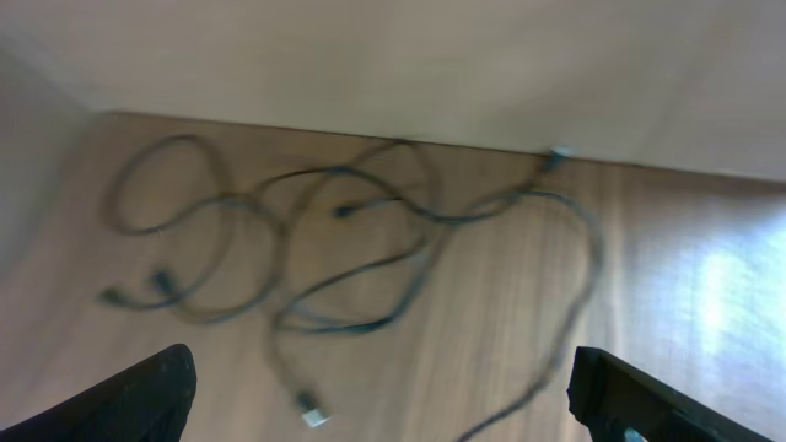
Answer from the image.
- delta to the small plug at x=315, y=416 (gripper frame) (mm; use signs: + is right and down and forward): (-63, +215, +160)
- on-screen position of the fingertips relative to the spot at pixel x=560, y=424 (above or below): above
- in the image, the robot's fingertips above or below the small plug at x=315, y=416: above
